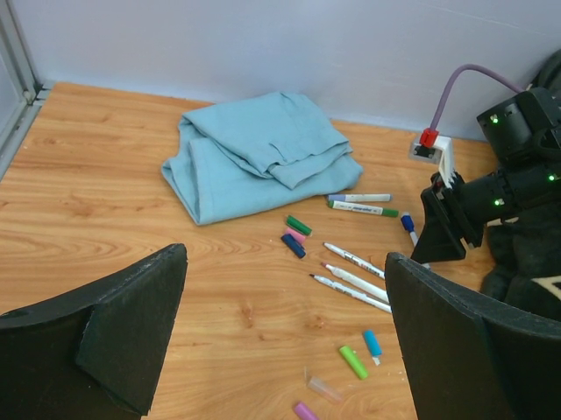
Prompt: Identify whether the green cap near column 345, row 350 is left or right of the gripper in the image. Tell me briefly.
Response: From what I can see, right.

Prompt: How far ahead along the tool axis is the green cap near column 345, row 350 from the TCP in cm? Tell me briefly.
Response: 5.6 centimeters ahead.

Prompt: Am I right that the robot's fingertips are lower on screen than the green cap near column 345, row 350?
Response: No.

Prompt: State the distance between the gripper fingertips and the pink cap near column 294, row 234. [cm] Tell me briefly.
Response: The fingertips are 34.9 centimeters from the pink cap near column 294, row 234.

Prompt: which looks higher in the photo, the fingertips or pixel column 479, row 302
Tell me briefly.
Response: In the photo, the fingertips appear higher than pixel column 479, row 302.

